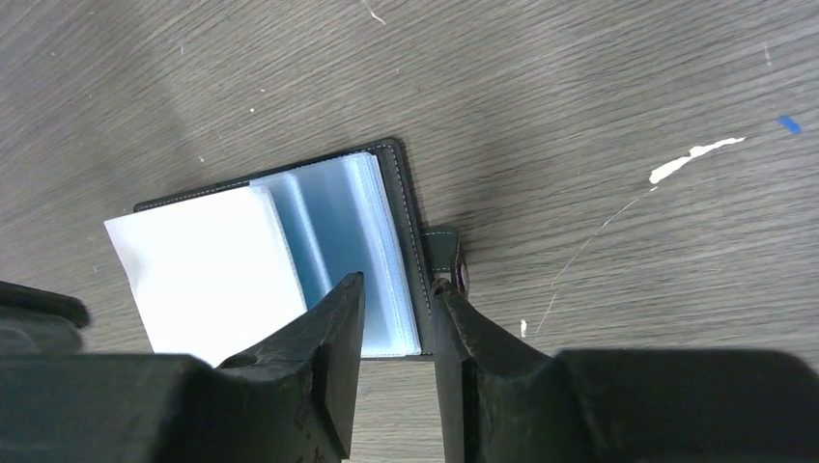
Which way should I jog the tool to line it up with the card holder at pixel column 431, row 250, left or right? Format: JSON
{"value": "right"}
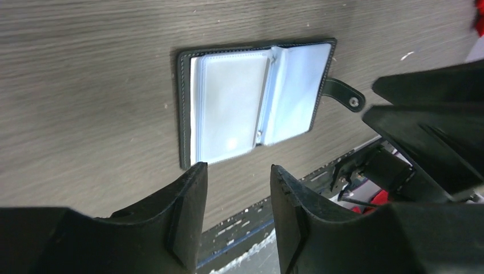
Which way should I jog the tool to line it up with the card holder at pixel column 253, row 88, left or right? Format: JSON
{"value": "right"}
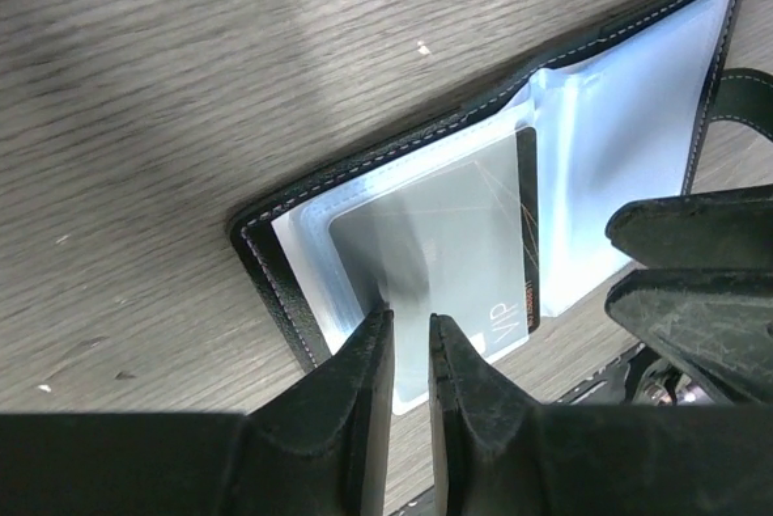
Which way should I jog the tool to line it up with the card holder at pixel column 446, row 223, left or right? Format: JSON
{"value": "right"}
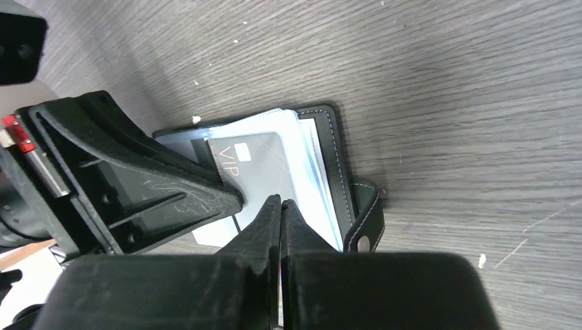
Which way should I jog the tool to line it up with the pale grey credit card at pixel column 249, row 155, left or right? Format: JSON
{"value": "left"}
